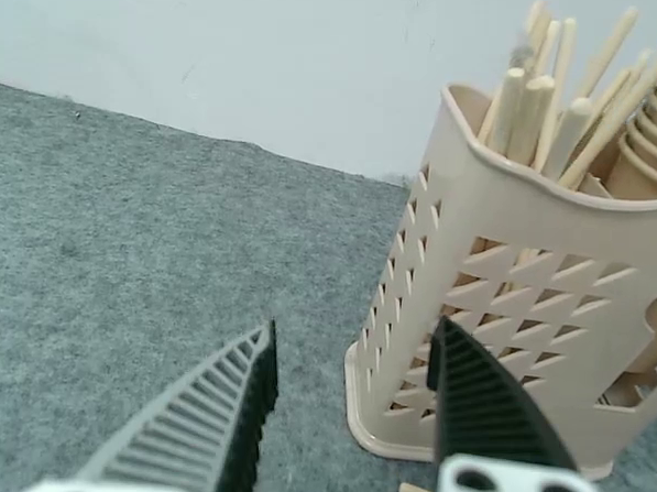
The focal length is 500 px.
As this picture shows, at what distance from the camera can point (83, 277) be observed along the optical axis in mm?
281

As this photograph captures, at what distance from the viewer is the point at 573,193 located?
0.145 metres

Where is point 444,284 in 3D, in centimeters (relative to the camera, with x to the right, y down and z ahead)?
(4.0, 1.3, 17.4)

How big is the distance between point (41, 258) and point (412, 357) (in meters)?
0.218

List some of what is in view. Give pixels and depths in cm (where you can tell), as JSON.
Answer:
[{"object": "basket", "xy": [528, 302], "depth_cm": 17.5}, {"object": "bundled chopsticks", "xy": [551, 93]}, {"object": "cups", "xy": [648, 137], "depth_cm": 16.5}, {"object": "pale wall", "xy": [252, 61], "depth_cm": 42.2}]

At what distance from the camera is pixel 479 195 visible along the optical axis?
0.151 m

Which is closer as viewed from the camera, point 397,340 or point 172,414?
point 172,414

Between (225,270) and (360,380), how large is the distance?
4.67 inches

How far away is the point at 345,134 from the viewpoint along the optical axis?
1.502 ft

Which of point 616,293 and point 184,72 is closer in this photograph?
point 616,293

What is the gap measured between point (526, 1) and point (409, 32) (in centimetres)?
8.8

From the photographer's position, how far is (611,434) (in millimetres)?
225

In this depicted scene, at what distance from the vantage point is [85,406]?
0.220 meters

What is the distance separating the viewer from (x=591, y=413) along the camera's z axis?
21.5 cm

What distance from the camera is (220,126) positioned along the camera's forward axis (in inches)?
18.09

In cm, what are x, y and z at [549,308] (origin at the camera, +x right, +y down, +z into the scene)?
(7.7, 2.2, 17.6)

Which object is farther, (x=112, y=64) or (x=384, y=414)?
(x=112, y=64)

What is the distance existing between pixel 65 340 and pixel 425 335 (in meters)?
0.177
